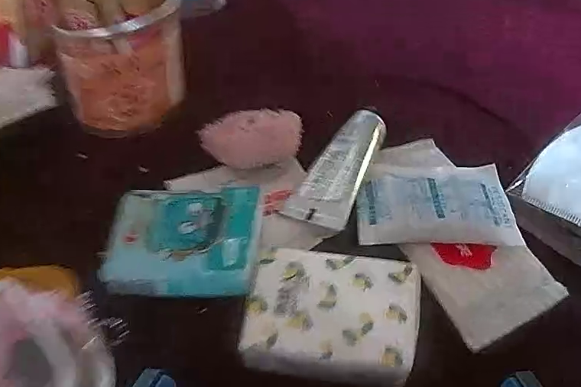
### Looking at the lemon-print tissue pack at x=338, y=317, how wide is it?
About 75 mm.

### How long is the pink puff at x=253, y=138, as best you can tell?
About 58 mm.

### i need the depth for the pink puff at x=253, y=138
About 257 mm.

